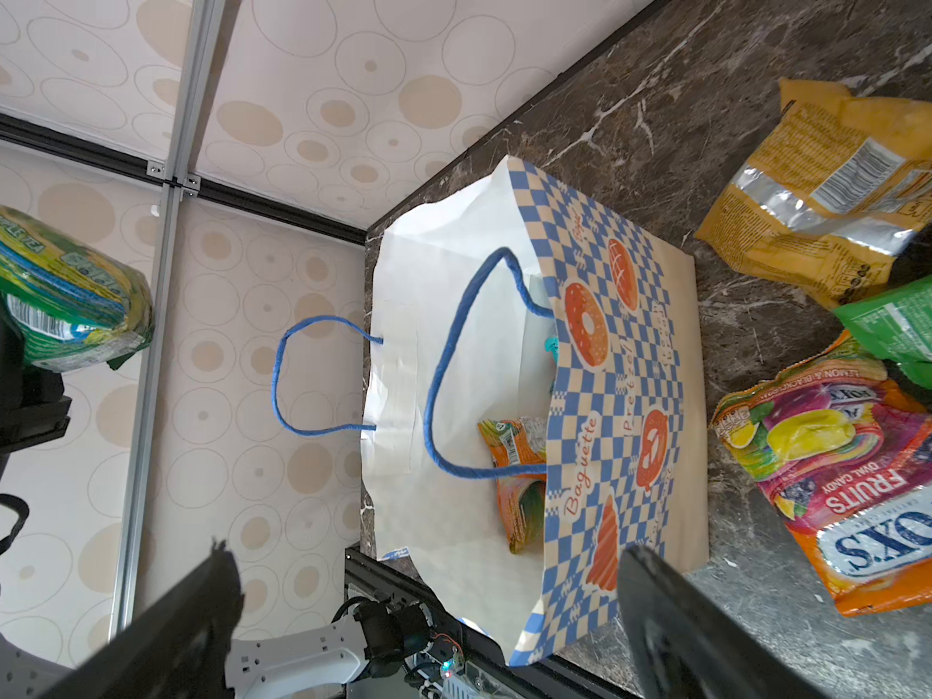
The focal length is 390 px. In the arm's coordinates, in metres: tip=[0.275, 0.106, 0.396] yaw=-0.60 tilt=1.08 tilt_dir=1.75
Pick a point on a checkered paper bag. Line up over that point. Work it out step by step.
Checkered paper bag: at (554, 229)
Where the gripper would land: (785, 474)
Offset right in the image ≈ -0.039 m
Offset up in the image ≈ 0.139 m
Image right, in the arm's axes = (cos(yaw), sin(yaw)) = (cos(-0.60), sin(-0.60)) = (0.825, -0.565)
Image up, in the arm's axes = (-sin(yaw), cos(yaw)) = (0.565, 0.825)
Move = offset right * image right + offset up * image up = -0.039 * (0.825, -0.565) + 0.139 * (0.565, 0.825) = (0.046, 0.137) m
Target = tip + move = (0.275, 0.106) + (0.046, 0.137) = (0.321, 0.243) m
Distance to move = sqrt(0.046^2 + 0.137^2) = 0.145 m
Lined up to begin with (within 0.02 m)? 0.145 >= 0.02, so no
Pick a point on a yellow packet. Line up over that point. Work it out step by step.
Yellow packet: at (860, 166)
Where the gripper would land: (785, 474)
Offset right in the image ≈ 0.074 m
Offset up in the image ≈ 0.203 m
Image right, in the arm's axes = (cos(yaw), sin(yaw)) = (cos(-0.60), sin(-0.60)) = (0.825, -0.565)
Image up, in the arm's axes = (-sin(yaw), cos(yaw)) = (0.565, 0.825)
Move = offset right * image right + offset up * image up = 0.074 * (0.825, -0.565) + 0.203 * (0.565, 0.825) = (0.176, 0.126) m
Target = tip + move = (0.275, 0.106) + (0.176, 0.126) = (0.451, 0.232) m
Distance to move = sqrt(0.176^2 + 0.126^2) = 0.216 m
Lined up to begin with (within 0.02 m)? 0.216 >= 0.02, so no
